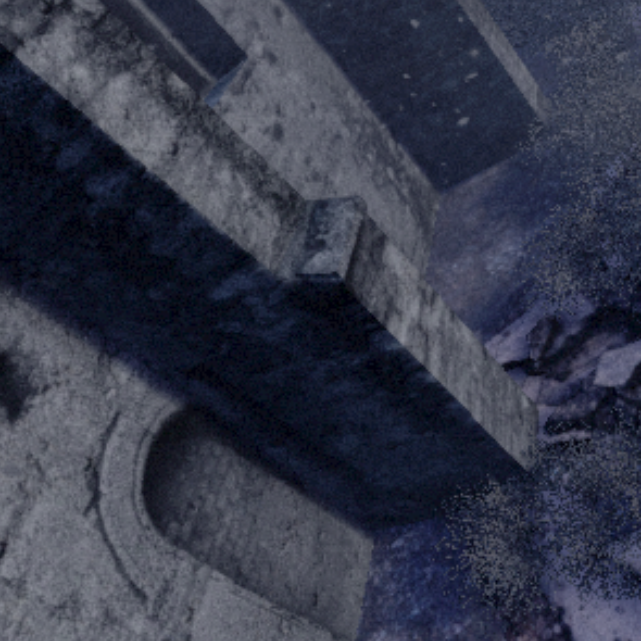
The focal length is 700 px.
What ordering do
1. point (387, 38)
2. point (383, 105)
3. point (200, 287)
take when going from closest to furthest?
point (200, 287)
point (387, 38)
point (383, 105)

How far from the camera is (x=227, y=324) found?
384 cm

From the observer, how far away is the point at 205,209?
3.29m

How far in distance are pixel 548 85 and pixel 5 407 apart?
6777 millimetres

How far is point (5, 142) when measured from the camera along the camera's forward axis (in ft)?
10.6

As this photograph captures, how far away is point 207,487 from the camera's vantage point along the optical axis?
14.2 ft

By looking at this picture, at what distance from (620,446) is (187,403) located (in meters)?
2.66

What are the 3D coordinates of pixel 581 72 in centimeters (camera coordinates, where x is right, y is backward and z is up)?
(273, -691, 257)

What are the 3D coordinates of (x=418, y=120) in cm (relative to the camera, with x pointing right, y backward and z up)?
(110, -745, 216)

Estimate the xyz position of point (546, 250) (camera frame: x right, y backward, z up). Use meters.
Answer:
(1.84, -5.40, 0.56)

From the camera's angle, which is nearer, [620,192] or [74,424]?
[74,424]

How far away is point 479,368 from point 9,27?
2913mm

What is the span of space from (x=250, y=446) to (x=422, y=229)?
361 cm

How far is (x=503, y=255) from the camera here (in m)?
6.39

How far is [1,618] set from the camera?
3321 millimetres

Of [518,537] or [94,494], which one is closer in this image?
[94,494]

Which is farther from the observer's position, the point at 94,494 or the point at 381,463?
the point at 381,463

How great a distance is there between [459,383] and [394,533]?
1703 millimetres

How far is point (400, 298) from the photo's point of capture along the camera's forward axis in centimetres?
378

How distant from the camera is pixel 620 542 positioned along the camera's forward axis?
352cm

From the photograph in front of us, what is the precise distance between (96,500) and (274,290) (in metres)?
1.45

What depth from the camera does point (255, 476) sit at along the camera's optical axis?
4.61m

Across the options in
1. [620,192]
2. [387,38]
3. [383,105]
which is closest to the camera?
[620,192]
